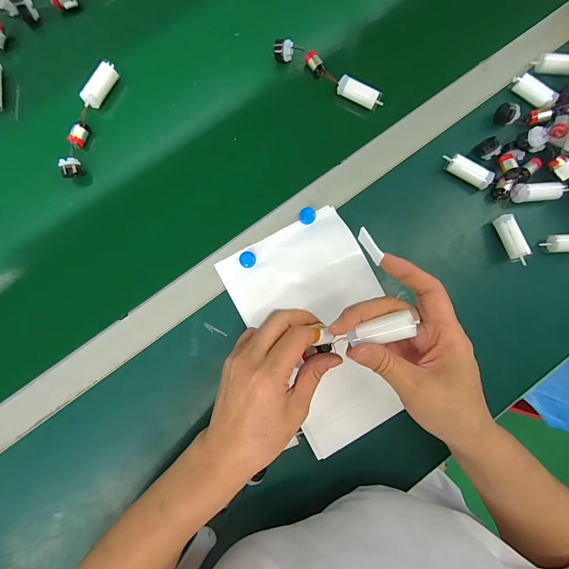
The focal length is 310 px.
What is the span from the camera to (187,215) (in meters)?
0.465

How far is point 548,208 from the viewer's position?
1.219 ft

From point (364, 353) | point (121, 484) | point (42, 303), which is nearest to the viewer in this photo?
point (364, 353)

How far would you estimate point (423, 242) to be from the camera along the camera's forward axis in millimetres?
375

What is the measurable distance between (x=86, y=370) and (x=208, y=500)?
0.685 ft

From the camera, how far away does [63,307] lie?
469 millimetres

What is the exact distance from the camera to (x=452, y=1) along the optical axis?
46.4 cm

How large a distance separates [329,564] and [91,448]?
0.272 meters

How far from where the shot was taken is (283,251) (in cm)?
36.7

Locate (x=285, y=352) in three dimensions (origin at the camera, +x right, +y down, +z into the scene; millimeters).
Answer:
(1, 51, 235)

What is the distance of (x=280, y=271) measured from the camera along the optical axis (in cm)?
36.5

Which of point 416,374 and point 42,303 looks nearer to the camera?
point 416,374

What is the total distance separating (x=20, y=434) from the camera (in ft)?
1.112

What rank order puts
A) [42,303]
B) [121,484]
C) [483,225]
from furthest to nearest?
[42,303] → [483,225] → [121,484]

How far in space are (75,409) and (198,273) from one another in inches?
7.87

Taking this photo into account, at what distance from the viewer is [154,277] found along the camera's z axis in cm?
47.7

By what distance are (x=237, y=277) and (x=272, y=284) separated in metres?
0.042

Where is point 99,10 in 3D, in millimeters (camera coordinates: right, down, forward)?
(-239, -354, 406)

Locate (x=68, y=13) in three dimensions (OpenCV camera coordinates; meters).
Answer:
(-0.272, -0.341, 0.396)

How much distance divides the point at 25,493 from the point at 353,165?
52.2 cm

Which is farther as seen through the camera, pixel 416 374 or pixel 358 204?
pixel 358 204

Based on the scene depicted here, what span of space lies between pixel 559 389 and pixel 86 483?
29.53 inches
